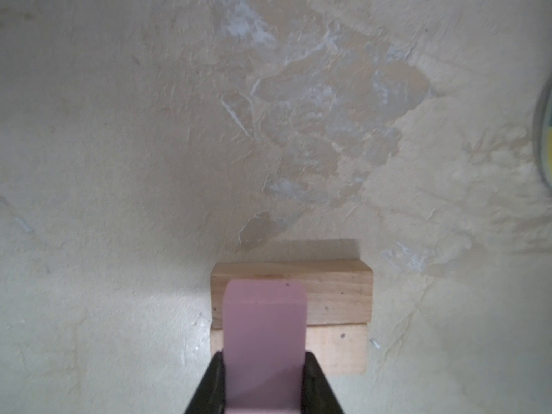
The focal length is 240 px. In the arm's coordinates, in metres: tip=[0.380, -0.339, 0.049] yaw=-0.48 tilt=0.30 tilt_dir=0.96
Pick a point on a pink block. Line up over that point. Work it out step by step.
Pink block: pixel (265, 352)
Where the gripper would land: (261, 345)
Gap right in the image: about 0.001 m
Gap up in the image: about 0.005 m (measured in the arm's xy plane; from this camera angle, the point appears below the landing spot)
Image right, in the arm's axes = (cos(yaw), sin(yaw)) = (cos(-0.48), sin(-0.48)) = (0.887, -0.462)
Image up, in the arm's axes = (-sin(yaw), cos(yaw)) = (0.462, 0.887)
Move = gap right * image right + gap up * image up = 0.001 * (0.887, -0.462) + 0.005 * (0.462, 0.887) = (0.003, 0.004) m
Goal = tip + move = (0.380, -0.339) + (0.003, 0.004) = (0.383, -0.335) m
Length of the move = sqrt(0.003^2 + 0.004^2) = 0.005 m
Lined up before the move (within 0.02 m)? 0.005 < 0.02, so yes
